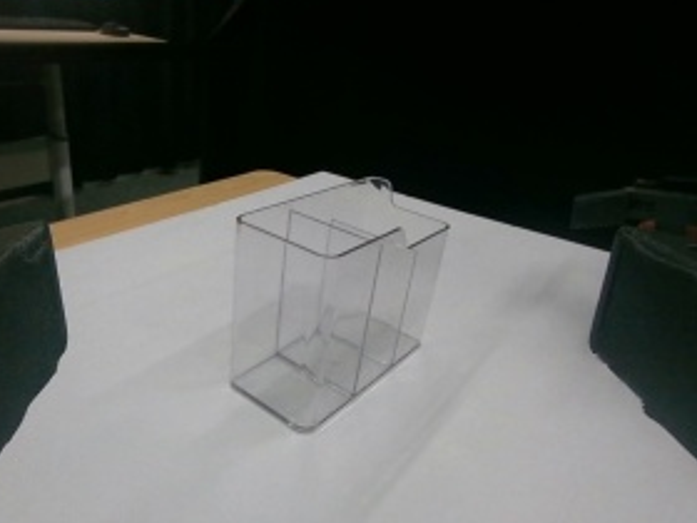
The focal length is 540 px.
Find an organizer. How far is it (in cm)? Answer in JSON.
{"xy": [334, 302], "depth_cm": 24.6}
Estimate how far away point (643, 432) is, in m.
0.299
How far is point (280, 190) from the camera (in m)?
0.643
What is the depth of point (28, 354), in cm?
7.8
